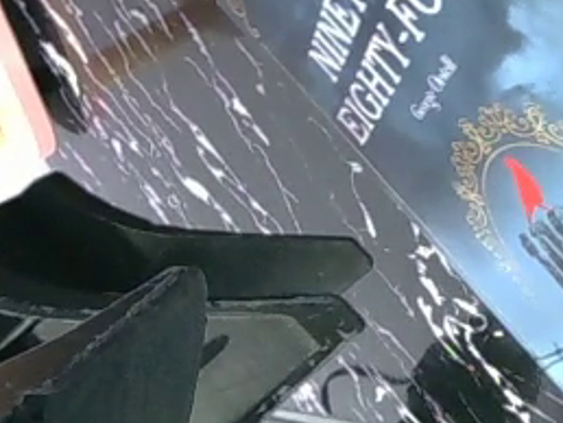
the surface at <116, 363> depth estimate: 113 mm
camera range to the surface at <262, 406>: 241 mm
far object the surface at <77, 18> vs the surface at <134, 345>: The surface at <77, 18>
